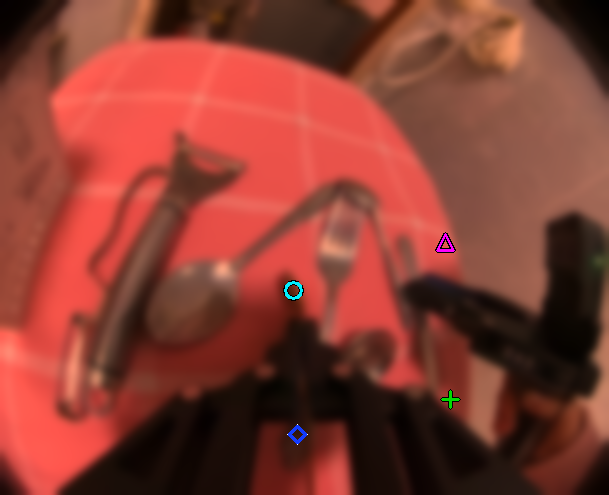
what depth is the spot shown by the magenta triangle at 22.3 cm, roughly.
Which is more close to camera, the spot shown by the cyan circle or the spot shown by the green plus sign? The spot shown by the cyan circle is the nearer one.
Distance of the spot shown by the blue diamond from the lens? That's 10.2 cm.
